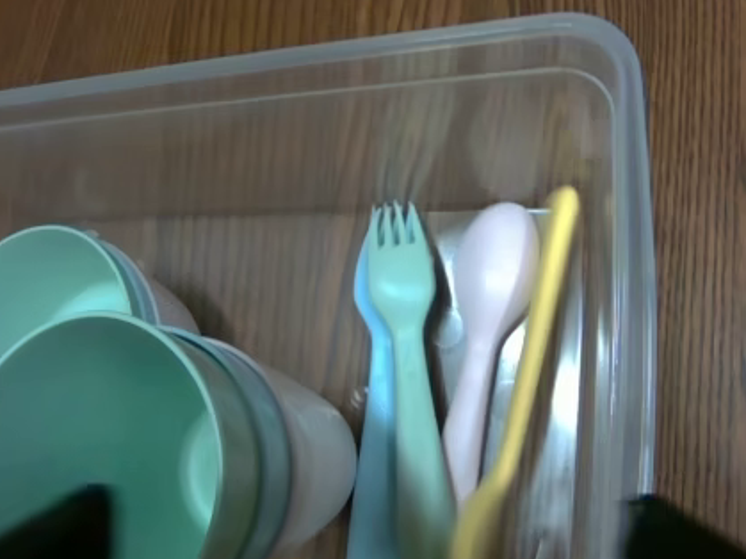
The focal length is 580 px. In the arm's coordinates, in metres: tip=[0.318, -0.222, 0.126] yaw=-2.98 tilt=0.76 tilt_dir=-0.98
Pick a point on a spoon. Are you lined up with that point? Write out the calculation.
Spoon: at (497, 255)
Going straight down, the gripper lands at: (496, 475)
Gap right in the picture ≈ 0.004 m
Gap up in the picture ≈ 0.079 m
Picture right, in the arm's axes = (cos(yaw), sin(yaw)) = (cos(-2.98), sin(-2.98)) = (-0.987, -0.161)
Picture up, in the arm's axes = (-sin(yaw), cos(yaw)) = (0.161, -0.987)
Move = gap right × picture right + gap up × picture up = 0.004 × (-0.987, -0.161) + 0.079 × (0.161, -0.987) = (0.009, -0.079) m
Goal = tip + move = (0.318, -0.222) + (0.009, -0.079) = (0.327, -0.301) m
Distance to move = √(0.009² + (-0.079)²) = 0.080 m
Lined up (within 0.02 m)? 0.080 ≥ 0.02, so no
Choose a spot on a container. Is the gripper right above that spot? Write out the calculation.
Container: at (223, 162)
Going straight down, the gripper lands at: (496, 475)
Gap right in the picture ≈ -0.099 m
Gap up in the picture ≈ 0.120 m
Picture right, in the arm's axes = (cos(yaw), sin(yaw)) = (cos(-2.98), sin(-2.98)) = (-0.987, -0.161)
Picture up, in the arm's axes = (-sin(yaw), cos(yaw)) = (0.161, -0.987)
Move = gap right × picture right + gap up × picture up = -0.099 × (-0.987, -0.161) + 0.120 × (0.161, -0.987) = (0.117, -0.103) m
Goal = tip + move = (0.318, -0.222) + (0.117, -0.103) = (0.435, -0.325) m
Distance to move = √(0.117² + (-0.103)²) = 0.156 m
Lined up (within 0.02 m)? 0.156 ≥ 0.02, so no
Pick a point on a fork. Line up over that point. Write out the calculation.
Fork: at (401, 269)
Going straight down, the gripper lands at: (496, 475)
Gap right in the picture ≈ -0.034 m
Gap up in the picture ≈ 0.077 m
Picture right, in the arm's axes = (cos(yaw), sin(yaw)) = (cos(-2.98), sin(-2.98)) = (-0.987, -0.161)
Picture up, in the arm's axes = (-sin(yaw), cos(yaw)) = (0.161, -0.987)
Move = gap right × picture right + gap up × picture up = -0.034 × (-0.987, -0.161) + 0.077 × (0.161, -0.987) = (0.046, -0.071) m
Goal = tip + move = (0.318, -0.222) + (0.046, -0.071) = (0.364, -0.293) m
Distance to move = √(0.046² + (-0.071)²) = 0.085 m
Lined up before the move (within 0.02 m)? 0.085 ≥ 0.02, so no
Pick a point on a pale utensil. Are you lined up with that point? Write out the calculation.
Pale utensil: at (472, 538)
Going straight down, the gripper lands at: (496, 475)
Gap right in the picture ≈ -0.007 m
Gap up in the picture ≈ -0.021 m
Picture right, in the arm's axes = (cos(yaw), sin(yaw)) = (cos(-2.98), sin(-2.98)) = (-0.987, -0.161)
Picture up, in the arm's axes = (-sin(yaw), cos(yaw)) = (0.161, -0.987)
Move = gap right × picture right + gap up × picture up = -0.007 × (-0.987, -0.161) + (-0.021) × (0.161, -0.987) = (0.004, 0.022) m
Goal = tip + move = (0.318, -0.222) + (0.004, 0.022) = (0.322, -0.200) m
Distance to move = √(0.004² + 0.022²) = 0.022 m
Lined up (within 0.02 m)? 0.022 ≥ 0.02, so no
